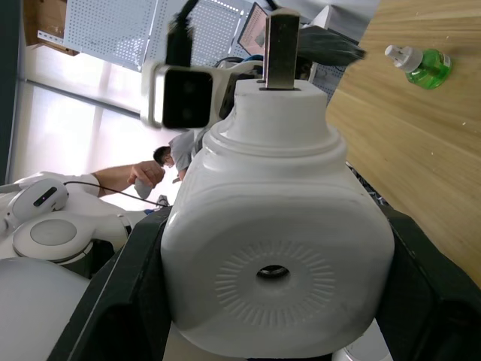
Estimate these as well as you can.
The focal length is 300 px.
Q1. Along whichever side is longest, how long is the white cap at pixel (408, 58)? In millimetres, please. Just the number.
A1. 47

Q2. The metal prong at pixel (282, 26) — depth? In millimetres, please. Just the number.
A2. 69

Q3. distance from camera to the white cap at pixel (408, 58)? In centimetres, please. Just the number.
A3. 37.6

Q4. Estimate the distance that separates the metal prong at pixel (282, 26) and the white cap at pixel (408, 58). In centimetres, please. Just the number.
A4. 39.0

